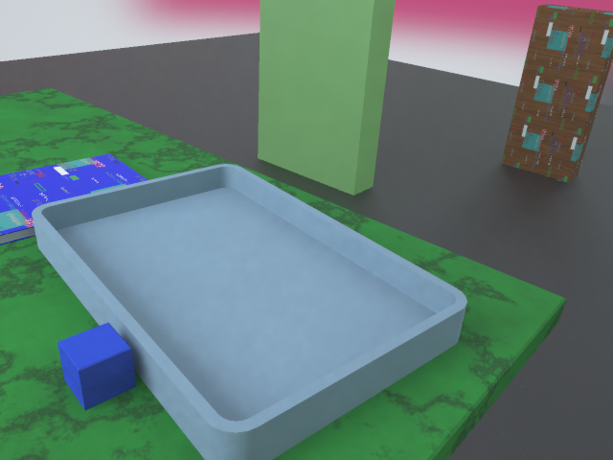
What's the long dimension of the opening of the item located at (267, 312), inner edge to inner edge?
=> about 34.4 centimeters
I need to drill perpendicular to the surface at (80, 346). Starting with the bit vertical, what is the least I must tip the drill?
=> about 0°
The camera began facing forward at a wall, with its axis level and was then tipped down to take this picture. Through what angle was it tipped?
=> about 28°
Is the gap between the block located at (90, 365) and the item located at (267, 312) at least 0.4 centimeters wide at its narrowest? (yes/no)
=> yes
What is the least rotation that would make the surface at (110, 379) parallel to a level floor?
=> about 90°
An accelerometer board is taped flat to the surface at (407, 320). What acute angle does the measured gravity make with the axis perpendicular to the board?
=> about 0°
